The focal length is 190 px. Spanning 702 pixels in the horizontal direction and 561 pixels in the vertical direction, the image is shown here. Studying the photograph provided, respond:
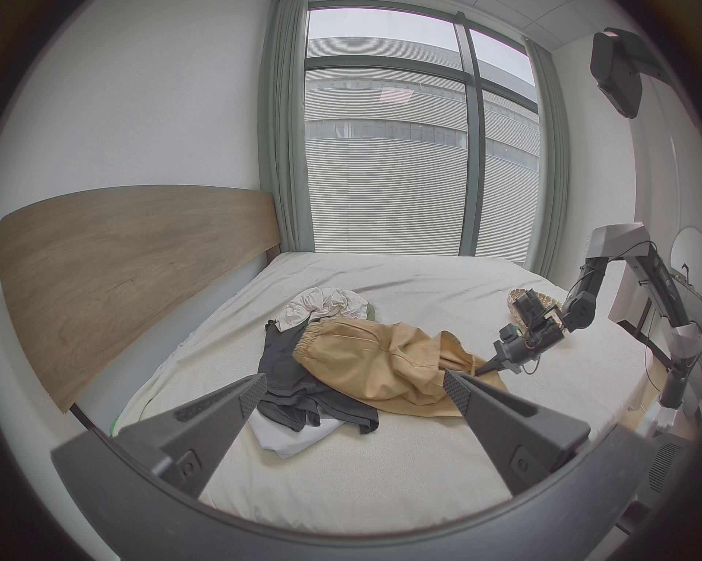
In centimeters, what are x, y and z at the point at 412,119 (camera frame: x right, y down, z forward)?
(48.9, -127.5, 118.3)

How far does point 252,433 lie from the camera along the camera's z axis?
25.0cm

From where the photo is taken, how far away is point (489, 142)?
1.14m

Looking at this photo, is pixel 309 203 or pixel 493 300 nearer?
pixel 493 300

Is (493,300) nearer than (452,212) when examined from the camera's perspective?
Yes

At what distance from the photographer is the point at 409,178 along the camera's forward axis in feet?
4.48

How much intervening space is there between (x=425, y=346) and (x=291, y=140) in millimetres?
1427

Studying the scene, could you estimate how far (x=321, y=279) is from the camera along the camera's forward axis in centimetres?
93.1

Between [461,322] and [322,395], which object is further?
[461,322]

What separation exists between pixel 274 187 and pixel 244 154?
32.2 cm

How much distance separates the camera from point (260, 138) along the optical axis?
109.3 cm

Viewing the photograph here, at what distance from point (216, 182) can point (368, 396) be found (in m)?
1.04

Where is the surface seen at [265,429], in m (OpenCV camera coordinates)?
(-0.134, 0.234, 0.235)

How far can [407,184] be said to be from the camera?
4.535 feet

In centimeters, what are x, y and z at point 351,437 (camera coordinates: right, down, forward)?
(0.2, 28.0, 28.1)

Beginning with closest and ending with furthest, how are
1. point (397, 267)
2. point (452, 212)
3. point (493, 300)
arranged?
point (493, 300) → point (397, 267) → point (452, 212)

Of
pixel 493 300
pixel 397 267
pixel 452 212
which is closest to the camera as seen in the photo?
pixel 493 300

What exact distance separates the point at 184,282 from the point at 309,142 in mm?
1321

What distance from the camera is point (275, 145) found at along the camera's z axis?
3.649 ft

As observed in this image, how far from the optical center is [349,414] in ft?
0.99

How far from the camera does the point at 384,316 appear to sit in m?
0.65

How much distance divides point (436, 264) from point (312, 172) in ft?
3.73

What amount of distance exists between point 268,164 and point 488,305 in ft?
5.17
